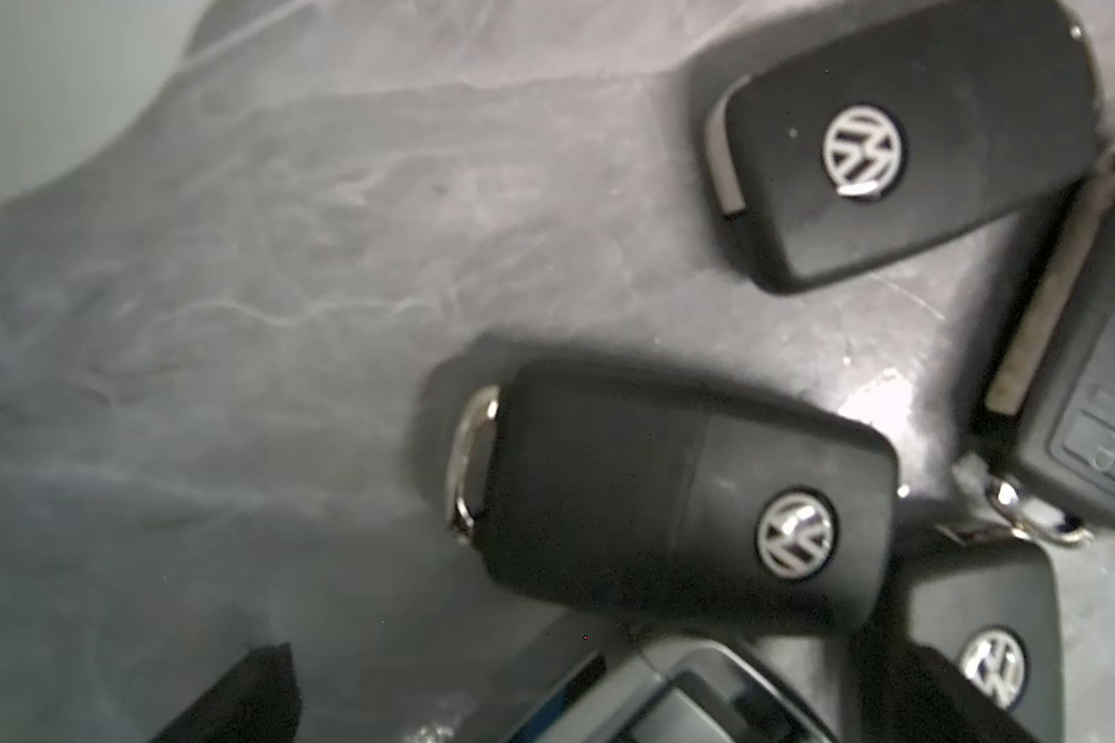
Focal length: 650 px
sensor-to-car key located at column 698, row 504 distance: 9.4 cm
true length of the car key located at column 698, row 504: 6.8 cm
